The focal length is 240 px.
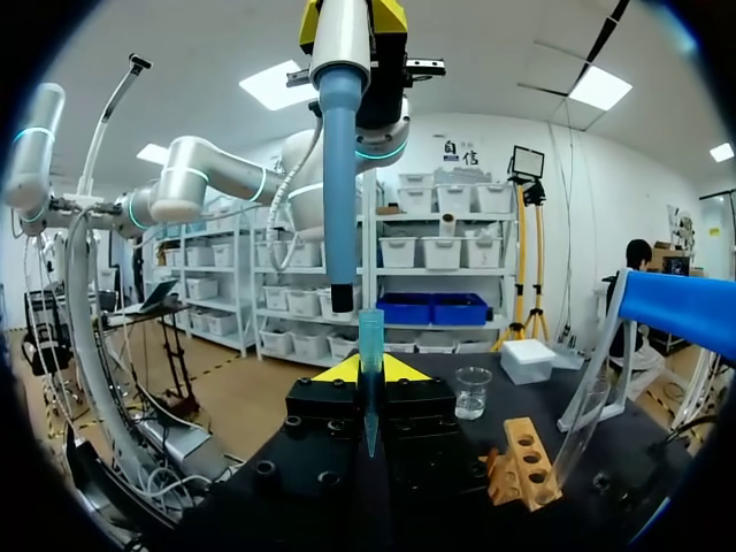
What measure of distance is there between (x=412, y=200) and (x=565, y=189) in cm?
177.6

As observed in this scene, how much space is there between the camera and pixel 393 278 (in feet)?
7.886

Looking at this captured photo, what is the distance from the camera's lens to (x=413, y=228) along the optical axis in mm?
2230

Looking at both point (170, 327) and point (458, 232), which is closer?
point (458, 232)

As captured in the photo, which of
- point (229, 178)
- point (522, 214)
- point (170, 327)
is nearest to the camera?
point (229, 178)

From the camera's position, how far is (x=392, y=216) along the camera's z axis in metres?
1.832

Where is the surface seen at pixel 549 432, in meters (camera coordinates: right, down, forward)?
(0.288, 0.269, 0.247)

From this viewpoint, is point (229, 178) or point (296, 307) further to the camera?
point (296, 307)

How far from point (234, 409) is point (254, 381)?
46.3 cm

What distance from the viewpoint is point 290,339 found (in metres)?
2.151

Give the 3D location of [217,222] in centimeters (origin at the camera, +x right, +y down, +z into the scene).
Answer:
(-174.5, -51.8, 229.7)

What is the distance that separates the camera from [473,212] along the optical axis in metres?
1.784

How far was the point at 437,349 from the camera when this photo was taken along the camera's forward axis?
1790 millimetres

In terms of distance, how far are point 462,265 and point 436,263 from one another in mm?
262

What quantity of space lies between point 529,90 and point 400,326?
249.2 centimetres

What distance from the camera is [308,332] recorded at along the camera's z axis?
7.225ft

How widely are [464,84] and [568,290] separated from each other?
2277 mm

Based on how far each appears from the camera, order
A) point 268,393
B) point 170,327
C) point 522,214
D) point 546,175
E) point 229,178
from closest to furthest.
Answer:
point 229,178
point 522,214
point 268,393
point 546,175
point 170,327

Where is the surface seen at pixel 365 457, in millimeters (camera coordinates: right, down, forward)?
(-11, 267, 268)

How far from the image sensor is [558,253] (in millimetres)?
1944

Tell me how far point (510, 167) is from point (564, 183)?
1.211 m

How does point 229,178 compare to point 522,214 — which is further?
point 522,214

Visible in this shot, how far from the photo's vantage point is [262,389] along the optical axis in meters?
1.656
